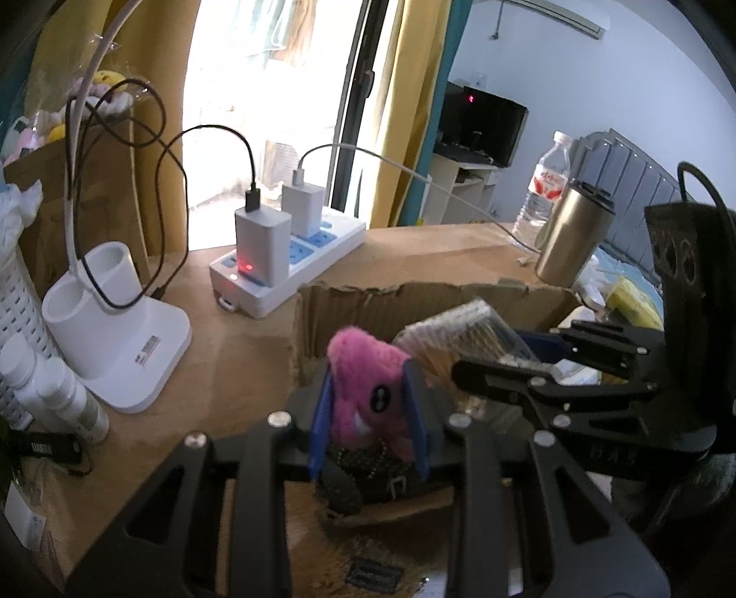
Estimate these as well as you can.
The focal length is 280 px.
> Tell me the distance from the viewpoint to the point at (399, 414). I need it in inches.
I'd estimate 4.5 in.
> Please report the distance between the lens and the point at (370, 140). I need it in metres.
I'd say 0.914 m.
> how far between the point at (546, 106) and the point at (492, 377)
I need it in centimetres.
Approximately 218.3 cm.
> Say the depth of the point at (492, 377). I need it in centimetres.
It's 12.2 cm away.
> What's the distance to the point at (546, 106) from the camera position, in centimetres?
132.4 cm or so.
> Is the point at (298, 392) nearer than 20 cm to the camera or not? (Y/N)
Y
